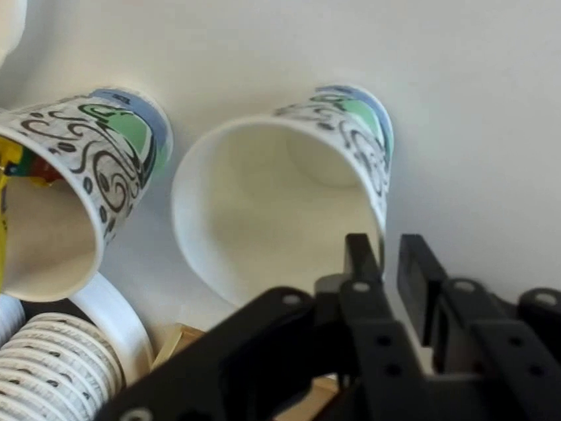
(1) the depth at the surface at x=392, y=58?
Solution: The camera is 0.255 meters from the surface at x=392, y=58.
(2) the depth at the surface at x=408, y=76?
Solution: The camera is 0.258 meters from the surface at x=408, y=76.
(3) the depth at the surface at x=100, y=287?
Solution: The camera is 0.353 meters from the surface at x=100, y=287.
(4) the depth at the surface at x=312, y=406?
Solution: The camera is 0.357 meters from the surface at x=312, y=406.
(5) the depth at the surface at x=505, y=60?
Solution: The camera is 0.244 meters from the surface at x=505, y=60.
